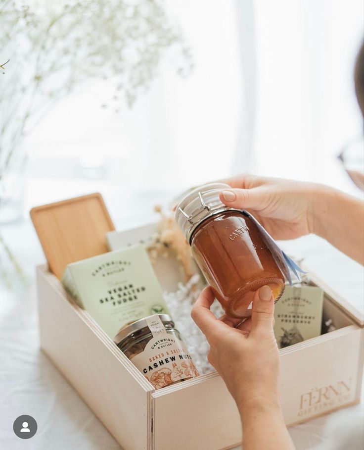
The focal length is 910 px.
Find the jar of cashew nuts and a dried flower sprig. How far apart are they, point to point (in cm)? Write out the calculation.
Jar of cashew nuts: pixel (157, 350), depth ≈ 91.1 cm
Dried flower sprig: pixel (171, 243), depth ≈ 113.9 cm
Difference in the image plane ≈ 10.3 cm
Depth difference = 113.9 − 91.1 = 22.8 cm
Distance = √(difference in the image plane² + depth difference²) = √(10.3² + 22.8²) = 25.0 cm
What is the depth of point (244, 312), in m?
0.90
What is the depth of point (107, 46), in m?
1.21
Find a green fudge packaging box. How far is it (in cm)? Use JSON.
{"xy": [116, 287], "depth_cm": 102.6}
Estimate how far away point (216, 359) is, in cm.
86.8
